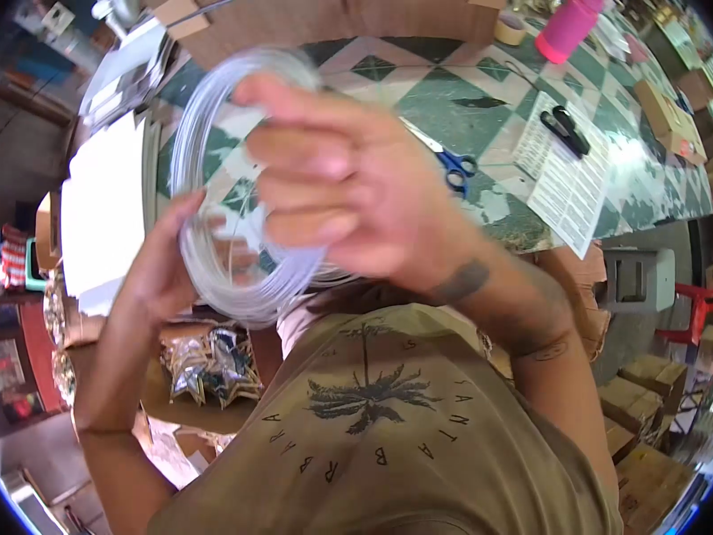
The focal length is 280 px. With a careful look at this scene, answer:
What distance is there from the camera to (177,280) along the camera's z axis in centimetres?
21.5

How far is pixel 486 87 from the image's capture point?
0.40 m

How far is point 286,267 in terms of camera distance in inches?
5.34

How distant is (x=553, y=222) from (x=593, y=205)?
0.13 metres

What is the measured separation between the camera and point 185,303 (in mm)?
229

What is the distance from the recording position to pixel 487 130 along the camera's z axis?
406mm

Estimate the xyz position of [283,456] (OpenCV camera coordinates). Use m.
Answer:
(-0.058, 0.152, 0.177)

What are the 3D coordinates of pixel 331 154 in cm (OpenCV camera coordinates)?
(-1.0, -4.6, 10.5)

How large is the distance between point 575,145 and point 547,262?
27.82 inches

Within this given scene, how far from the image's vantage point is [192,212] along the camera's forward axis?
203 mm

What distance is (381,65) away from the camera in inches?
16.30

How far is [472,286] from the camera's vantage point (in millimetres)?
181

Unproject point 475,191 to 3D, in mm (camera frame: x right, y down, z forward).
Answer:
(193, -122, 404)

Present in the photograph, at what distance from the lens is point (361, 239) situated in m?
0.15
